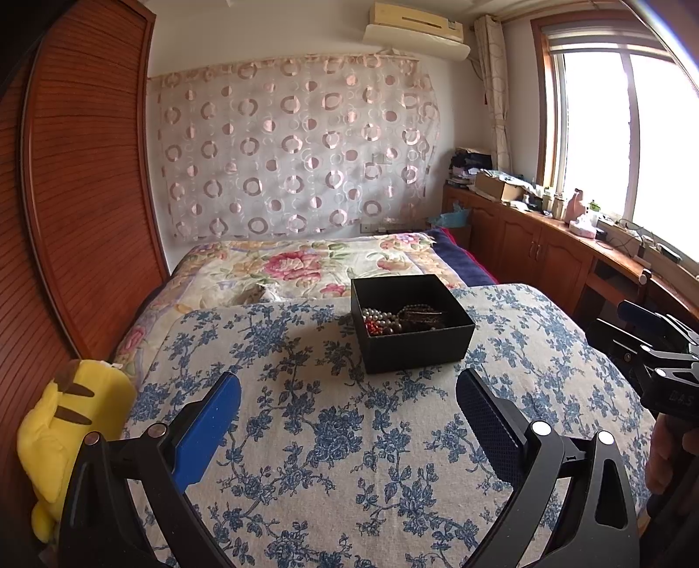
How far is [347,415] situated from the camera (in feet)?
0.824

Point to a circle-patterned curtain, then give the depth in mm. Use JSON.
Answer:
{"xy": [288, 148], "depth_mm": 1765}

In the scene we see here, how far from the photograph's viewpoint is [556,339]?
13.01 inches

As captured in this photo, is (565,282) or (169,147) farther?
(169,147)

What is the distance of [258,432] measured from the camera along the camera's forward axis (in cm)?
23.0

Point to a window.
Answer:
[612, 140]

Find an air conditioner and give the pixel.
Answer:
[415, 22]

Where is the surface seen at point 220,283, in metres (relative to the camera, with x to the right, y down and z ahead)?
(-0.539, -0.059, 1.035)

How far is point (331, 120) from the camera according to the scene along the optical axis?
5.628 feet

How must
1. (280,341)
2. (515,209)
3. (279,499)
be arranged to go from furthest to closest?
(515,209)
(280,341)
(279,499)

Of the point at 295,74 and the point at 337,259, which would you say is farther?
the point at 295,74

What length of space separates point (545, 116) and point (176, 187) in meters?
2.867

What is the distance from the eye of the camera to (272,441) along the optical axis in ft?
0.728

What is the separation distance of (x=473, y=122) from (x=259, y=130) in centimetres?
182.6

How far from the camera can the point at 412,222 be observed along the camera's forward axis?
7.259 ft

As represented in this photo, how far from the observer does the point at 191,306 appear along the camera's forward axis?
32.85 inches

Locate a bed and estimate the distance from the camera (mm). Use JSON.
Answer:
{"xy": [305, 437], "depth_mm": 230}

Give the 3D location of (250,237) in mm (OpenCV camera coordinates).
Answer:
(-808, -490, 2054)

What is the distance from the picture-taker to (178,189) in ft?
5.593

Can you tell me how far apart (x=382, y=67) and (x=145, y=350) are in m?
2.316

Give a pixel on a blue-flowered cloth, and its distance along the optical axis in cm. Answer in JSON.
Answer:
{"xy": [393, 458], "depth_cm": 20.9}

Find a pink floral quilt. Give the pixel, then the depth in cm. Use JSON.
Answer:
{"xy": [297, 264], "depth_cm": 122.0}

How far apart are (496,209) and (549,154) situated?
0.686 metres
